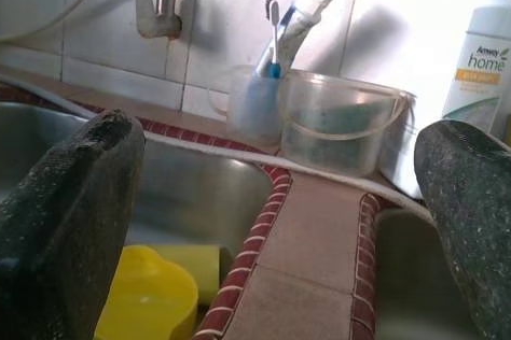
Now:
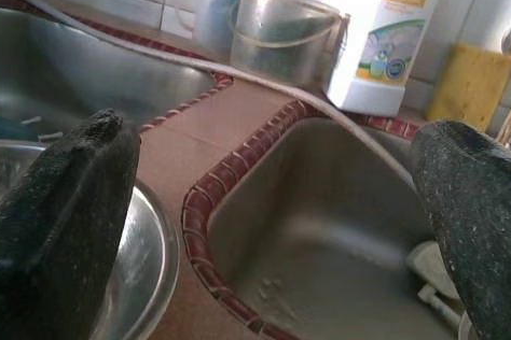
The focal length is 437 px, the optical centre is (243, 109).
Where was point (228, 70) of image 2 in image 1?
[281, 163]
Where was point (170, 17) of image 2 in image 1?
[194, 98]
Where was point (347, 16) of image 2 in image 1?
[410, 96]
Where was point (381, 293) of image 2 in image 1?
out of view
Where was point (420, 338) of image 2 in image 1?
out of view
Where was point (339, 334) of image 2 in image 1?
out of view
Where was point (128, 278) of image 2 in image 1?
out of view
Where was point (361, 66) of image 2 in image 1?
hidden
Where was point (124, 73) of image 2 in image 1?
[153, 168]
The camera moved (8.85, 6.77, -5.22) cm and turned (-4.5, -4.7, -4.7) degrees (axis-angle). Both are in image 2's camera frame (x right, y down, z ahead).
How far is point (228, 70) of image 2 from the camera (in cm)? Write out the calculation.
Match in image 1: (281, 163)
Lens distortion: small
With the camera's turn undone = (281, 163) rotated by (4.5, 4.7, 4.7) degrees = (314, 133)
Parallax in x = 314 - 228 = 86 px
Pixels from centre = 314 - 243 = 71 px
Depth = (focal length * move right - pixels from centre * move ahead) / parallax = (437 * 8.85 - 71 * (-5.22)) / 86 = (3867.45 - (-370.62)) / 86 = 4238.07 / 86 = 49.3 cm
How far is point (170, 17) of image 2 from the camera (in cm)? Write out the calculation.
Match in image 1: (194, 98)
Lens distortion: small
With the camera's turn undone = (194, 98) rotated by (4.5, 4.7, 4.7) degrees = (232, 61)
Parallax in x = 232 - 170 = 62 px
Pixels from centre = 232 - 243 = -11 px
Depth = (focal length * move right - pixels from centre * move ahead) / parallax = (437 * 8.85 - (-11) * (-5.22)) / 62 = (3867.45 - 57.42) / 62 = 3810.03 / 62 = 61.5 cm
